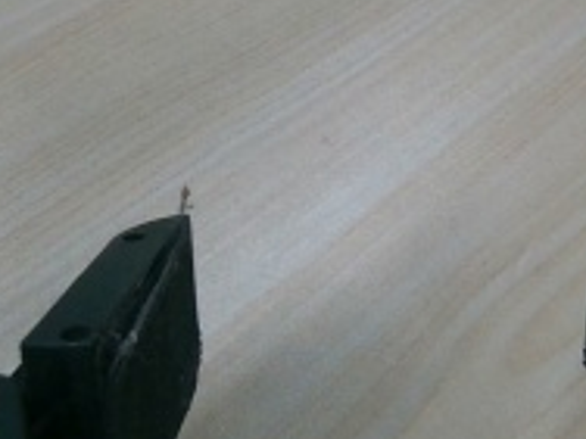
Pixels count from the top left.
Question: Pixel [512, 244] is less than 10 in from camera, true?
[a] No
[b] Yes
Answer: [b] Yes

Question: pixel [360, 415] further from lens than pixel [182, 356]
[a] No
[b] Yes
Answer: [b] Yes

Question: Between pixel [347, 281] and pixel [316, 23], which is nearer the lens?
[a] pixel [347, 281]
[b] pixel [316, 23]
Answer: [a] pixel [347, 281]

